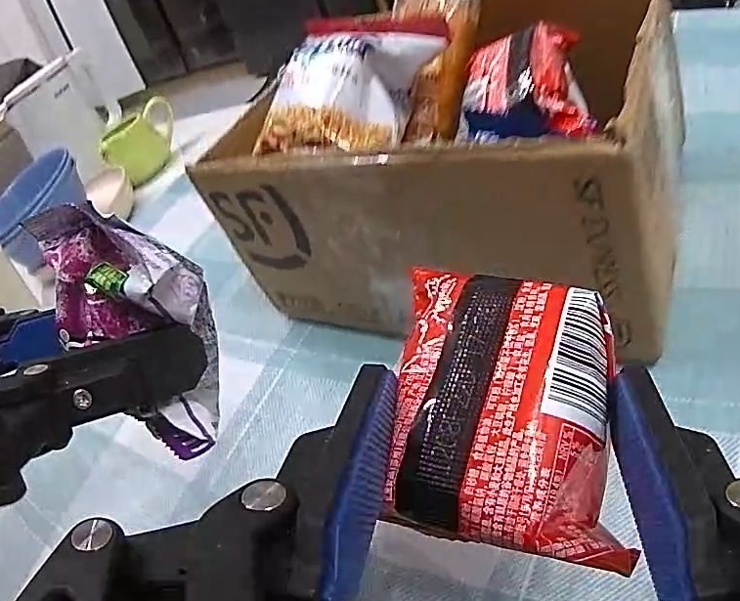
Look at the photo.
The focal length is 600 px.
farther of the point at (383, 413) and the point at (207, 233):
The point at (207, 233)
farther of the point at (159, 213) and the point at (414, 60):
The point at (159, 213)
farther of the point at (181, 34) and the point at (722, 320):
The point at (181, 34)
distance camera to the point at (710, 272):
25.3 cm
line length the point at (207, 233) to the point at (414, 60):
27.1 cm
